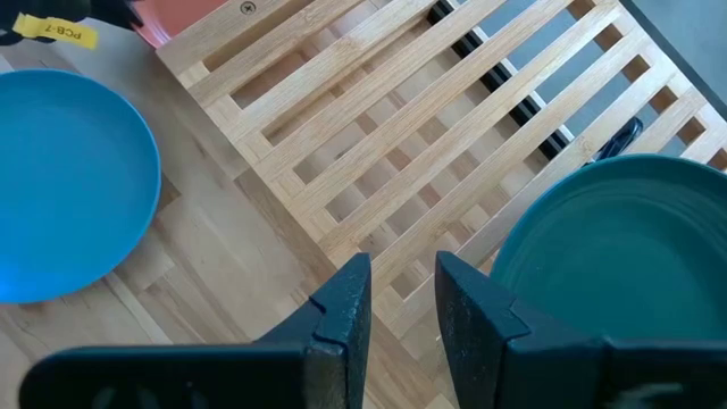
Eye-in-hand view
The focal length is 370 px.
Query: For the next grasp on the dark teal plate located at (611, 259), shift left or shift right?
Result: Looks like right.
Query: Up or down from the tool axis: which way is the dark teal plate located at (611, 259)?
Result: Go down.
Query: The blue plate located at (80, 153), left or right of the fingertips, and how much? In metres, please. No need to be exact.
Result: About 0.28 m to the left, I think.
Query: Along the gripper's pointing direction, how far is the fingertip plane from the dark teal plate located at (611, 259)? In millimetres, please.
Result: Still 76 mm.
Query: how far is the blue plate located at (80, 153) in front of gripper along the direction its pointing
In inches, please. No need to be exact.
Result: I'd say 9 in.
